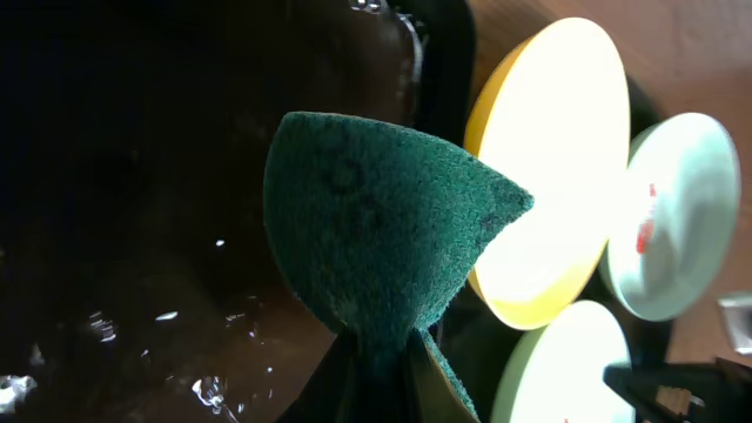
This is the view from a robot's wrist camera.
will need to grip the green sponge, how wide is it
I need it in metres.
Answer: 0.057 metres
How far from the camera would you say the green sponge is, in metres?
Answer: 0.087 metres
